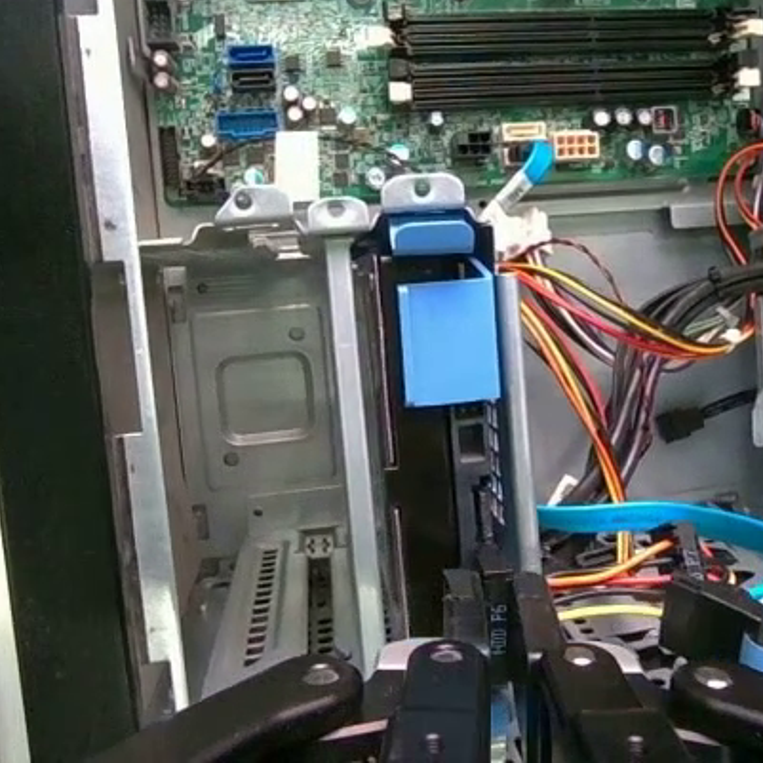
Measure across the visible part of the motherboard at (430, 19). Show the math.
Real size: about 23.5 cm
Opposite edges: (144, 28), (743, 10)
Size in the image = sqrt((743 - 144)^2 + (28 - 10)^2) = 599 px
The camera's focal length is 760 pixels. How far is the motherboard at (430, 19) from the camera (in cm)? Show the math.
Distance = focal length * real size / size in the image = 760 * 23.5 / 599 = 29.8 cm
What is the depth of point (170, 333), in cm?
30.0
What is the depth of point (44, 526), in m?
0.13
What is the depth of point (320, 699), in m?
0.09
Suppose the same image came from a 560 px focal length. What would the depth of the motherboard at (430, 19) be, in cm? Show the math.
Distance = focal length * real size / size in the image = 560 * 23.5 / 599 = 22.0 cm
